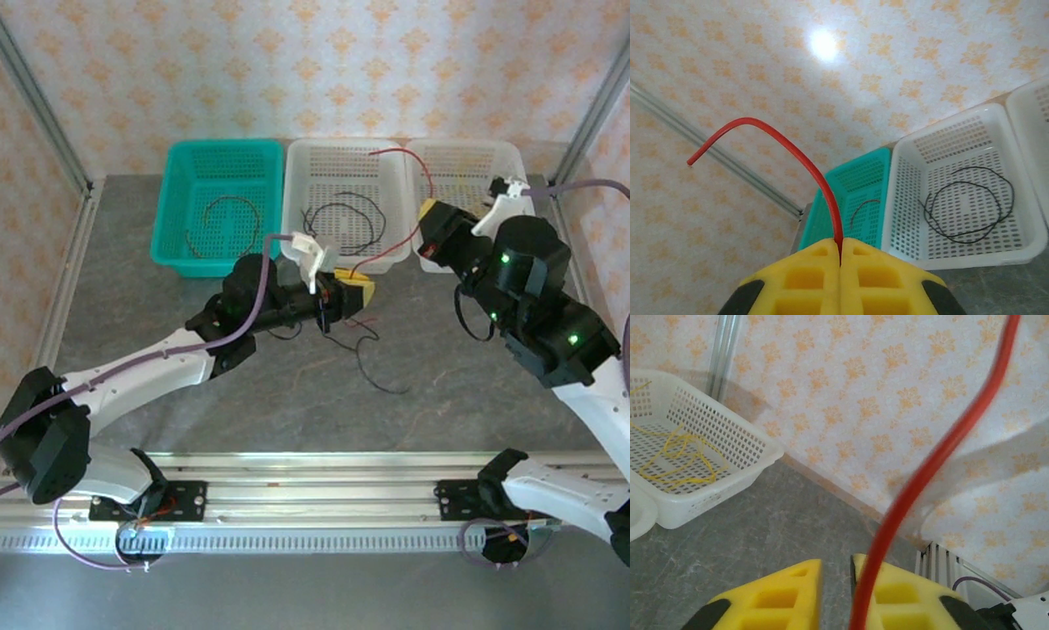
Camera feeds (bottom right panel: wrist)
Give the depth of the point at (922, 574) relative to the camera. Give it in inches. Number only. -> 22.9
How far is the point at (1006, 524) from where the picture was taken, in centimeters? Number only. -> 59.9
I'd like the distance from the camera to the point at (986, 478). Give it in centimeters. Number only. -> 57.9
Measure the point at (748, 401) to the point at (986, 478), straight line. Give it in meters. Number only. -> 0.639
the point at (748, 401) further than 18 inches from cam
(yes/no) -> yes
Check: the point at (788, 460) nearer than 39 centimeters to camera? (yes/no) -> no
